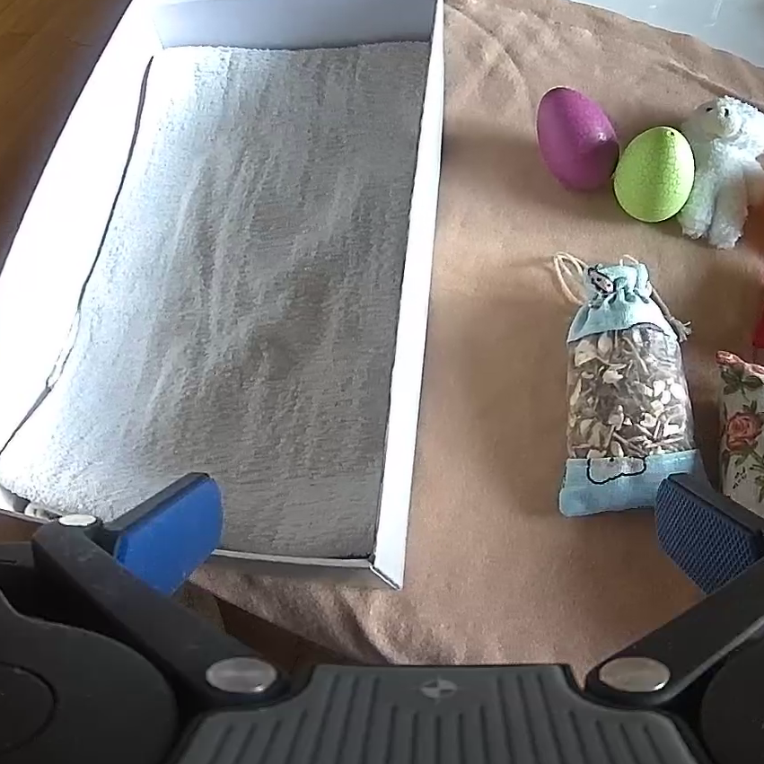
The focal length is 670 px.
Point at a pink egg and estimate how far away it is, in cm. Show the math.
Pixel: (579, 146)
Edges: (538, 139), (617, 139)
Span in pixels = 617 − 538 = 79 px
Real span ≈ 5.0 cm
Depth = focal length × real span / span in pixels = 670 × 5.0 / 79 = 42.4 cm
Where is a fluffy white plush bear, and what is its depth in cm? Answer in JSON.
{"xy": [728, 134], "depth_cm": 40.7}
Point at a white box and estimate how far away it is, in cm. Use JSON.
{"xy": [255, 8], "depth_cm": 38.3}
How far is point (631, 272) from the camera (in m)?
0.36
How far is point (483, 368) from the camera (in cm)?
37.5
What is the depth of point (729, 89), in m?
0.48
